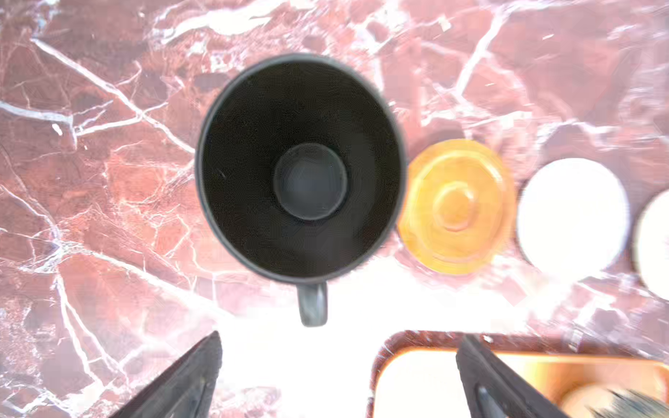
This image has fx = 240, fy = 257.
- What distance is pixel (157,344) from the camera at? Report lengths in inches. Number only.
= 8.2
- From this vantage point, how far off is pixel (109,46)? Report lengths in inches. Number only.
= 7.6
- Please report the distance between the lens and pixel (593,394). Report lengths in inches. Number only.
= 8.2
